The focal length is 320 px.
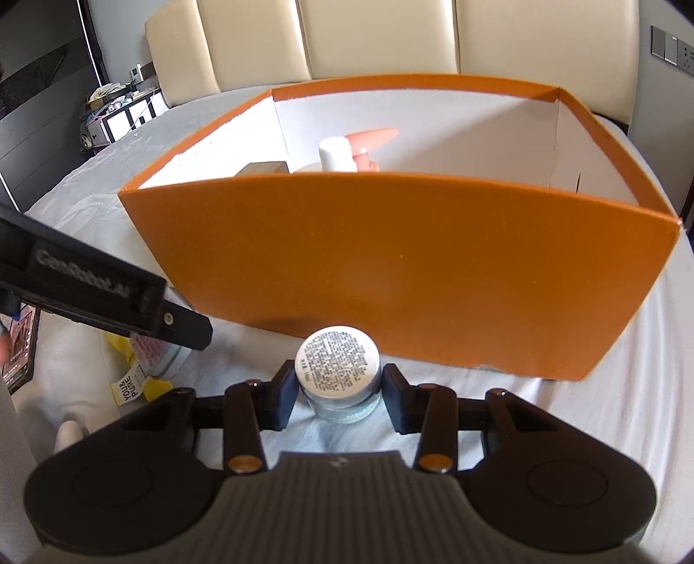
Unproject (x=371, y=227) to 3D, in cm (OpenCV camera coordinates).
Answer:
(1.0, -2.4, 12.0)

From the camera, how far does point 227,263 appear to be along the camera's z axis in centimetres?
17.1

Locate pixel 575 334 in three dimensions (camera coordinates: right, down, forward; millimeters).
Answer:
(109, 20, 124)

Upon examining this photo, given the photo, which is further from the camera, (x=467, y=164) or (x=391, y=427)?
(x=467, y=164)

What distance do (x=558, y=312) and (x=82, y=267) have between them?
0.186 m

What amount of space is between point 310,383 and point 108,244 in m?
0.409

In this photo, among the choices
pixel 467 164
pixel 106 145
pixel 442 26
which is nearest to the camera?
pixel 467 164

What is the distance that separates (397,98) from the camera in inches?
10.21

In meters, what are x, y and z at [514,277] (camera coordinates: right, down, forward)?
(0.066, -0.006, 0.114)

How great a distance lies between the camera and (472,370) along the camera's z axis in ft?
0.570

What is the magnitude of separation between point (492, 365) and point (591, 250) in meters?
0.092

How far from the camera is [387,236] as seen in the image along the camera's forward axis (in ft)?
0.399

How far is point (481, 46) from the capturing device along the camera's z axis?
0.551 m

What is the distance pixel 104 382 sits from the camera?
0.675 feet

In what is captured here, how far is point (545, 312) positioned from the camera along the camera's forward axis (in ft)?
0.398

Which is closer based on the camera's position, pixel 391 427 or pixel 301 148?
pixel 391 427

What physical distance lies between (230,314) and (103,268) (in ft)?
0.428

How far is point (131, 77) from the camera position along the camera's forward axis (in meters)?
1.293

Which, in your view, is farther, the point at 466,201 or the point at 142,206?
the point at 142,206

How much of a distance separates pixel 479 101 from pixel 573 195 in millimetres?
212

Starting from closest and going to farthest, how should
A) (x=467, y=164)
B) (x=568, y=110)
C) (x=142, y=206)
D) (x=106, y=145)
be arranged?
(x=142, y=206)
(x=568, y=110)
(x=467, y=164)
(x=106, y=145)

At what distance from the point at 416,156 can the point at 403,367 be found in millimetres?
216

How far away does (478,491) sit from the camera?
0.047 meters
